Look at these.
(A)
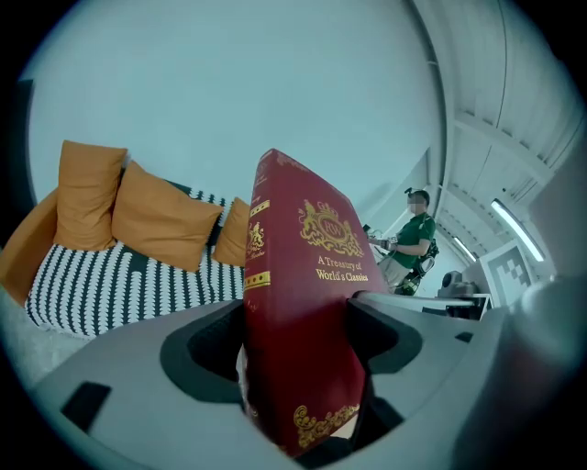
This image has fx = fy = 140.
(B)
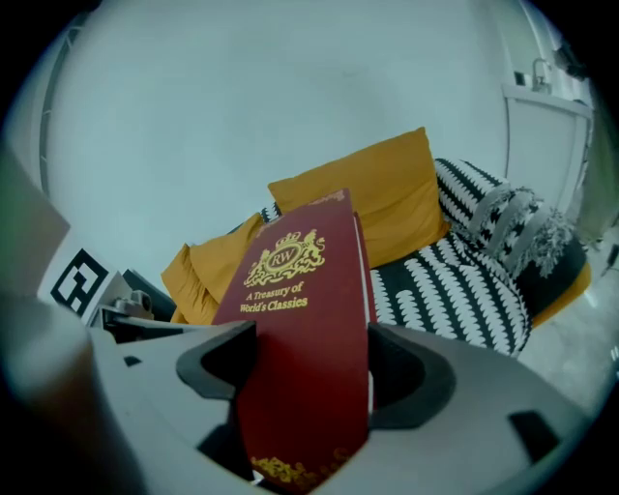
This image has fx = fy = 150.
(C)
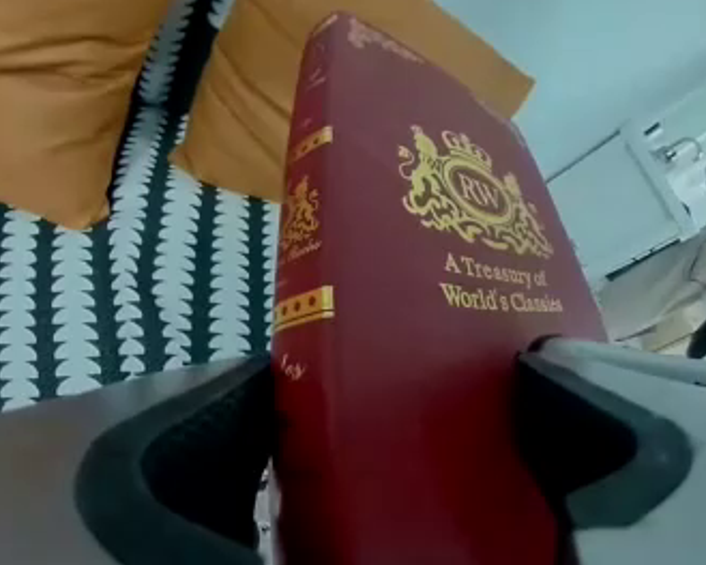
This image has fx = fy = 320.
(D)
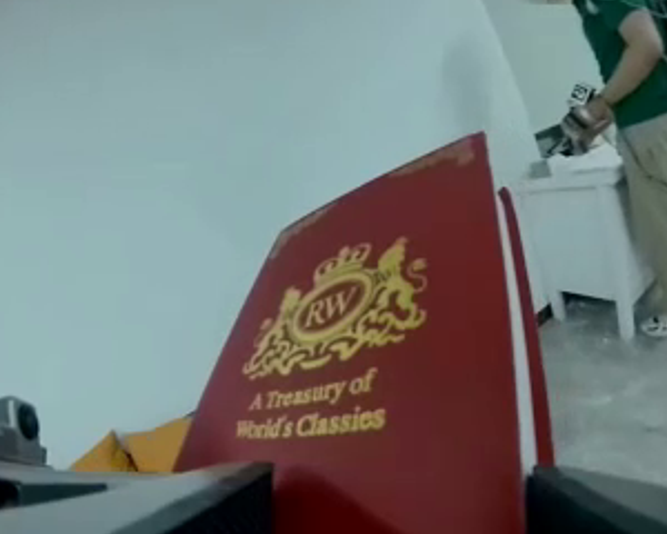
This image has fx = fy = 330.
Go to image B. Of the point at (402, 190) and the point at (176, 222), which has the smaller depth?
point at (402, 190)
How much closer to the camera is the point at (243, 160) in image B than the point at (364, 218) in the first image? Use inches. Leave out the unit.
45.8
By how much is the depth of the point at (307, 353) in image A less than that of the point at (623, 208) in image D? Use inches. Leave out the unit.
39.1
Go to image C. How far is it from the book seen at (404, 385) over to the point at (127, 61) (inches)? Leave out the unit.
13.5
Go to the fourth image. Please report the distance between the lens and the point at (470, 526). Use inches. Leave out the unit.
2.1
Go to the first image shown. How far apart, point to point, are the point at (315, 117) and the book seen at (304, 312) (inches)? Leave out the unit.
36.0
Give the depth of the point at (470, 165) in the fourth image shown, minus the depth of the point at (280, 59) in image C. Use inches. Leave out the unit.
-6.9
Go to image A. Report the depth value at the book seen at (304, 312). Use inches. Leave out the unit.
2.8
